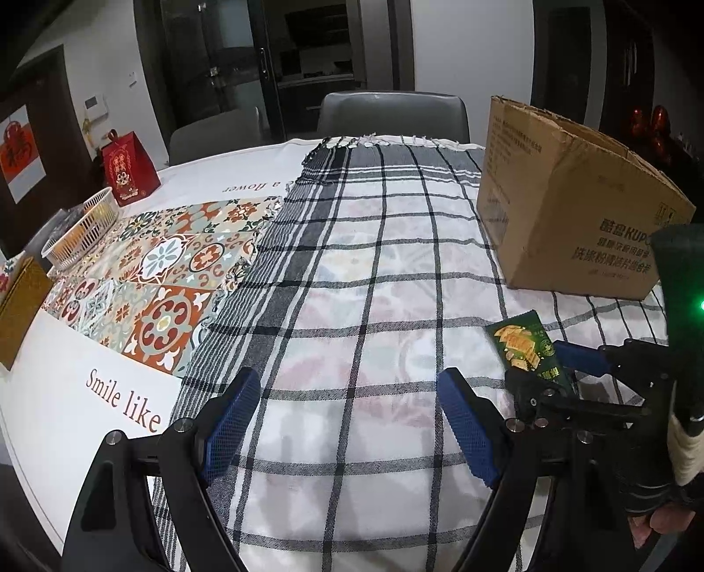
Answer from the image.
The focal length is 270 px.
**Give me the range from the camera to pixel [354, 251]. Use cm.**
27.0 cm

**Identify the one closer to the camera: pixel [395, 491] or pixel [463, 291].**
pixel [395, 491]

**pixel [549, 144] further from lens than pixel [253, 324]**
nope

